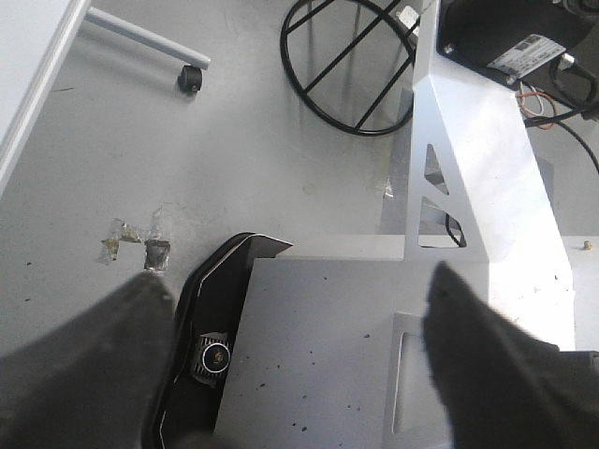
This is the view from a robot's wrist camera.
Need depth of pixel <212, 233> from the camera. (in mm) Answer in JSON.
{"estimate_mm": 1056}

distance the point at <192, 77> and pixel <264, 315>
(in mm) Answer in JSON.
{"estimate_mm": 602}

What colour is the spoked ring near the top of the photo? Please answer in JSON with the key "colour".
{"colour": "black"}

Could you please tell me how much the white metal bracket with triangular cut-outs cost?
I can't tell from the photo.

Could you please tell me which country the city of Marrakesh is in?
Marrakesh is in Morocco.

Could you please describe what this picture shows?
The picture looks down past pale metal equipment and a black curved part to a grey floor, with a round black ring with spokes near the top and dark blurry shapes at the bottom.

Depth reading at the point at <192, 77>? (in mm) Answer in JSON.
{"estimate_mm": 1081}

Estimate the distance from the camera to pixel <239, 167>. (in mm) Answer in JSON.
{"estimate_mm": 1133}

